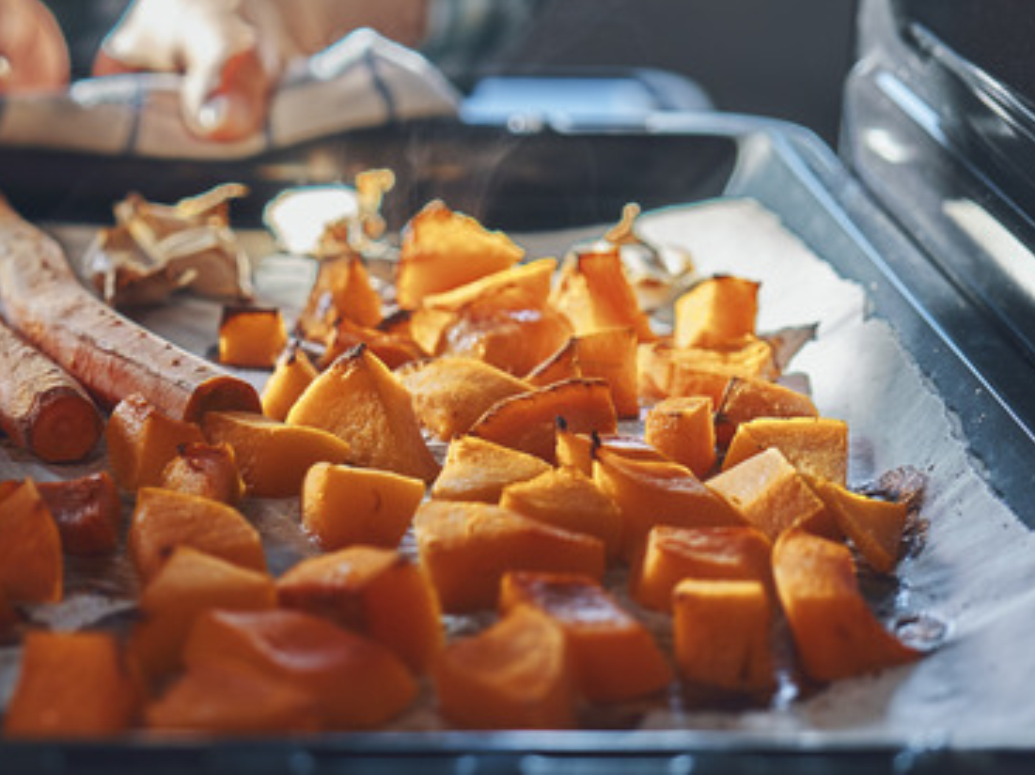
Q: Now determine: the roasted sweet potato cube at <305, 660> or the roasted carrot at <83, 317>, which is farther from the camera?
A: roasted carrot
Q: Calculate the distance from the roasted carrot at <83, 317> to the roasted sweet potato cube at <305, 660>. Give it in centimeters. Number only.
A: 17.1
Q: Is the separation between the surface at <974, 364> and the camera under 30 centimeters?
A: No
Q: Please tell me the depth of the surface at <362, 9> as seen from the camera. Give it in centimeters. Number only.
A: 103.9
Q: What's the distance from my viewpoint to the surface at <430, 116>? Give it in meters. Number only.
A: 0.867
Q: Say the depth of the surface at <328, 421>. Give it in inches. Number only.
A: 27.1
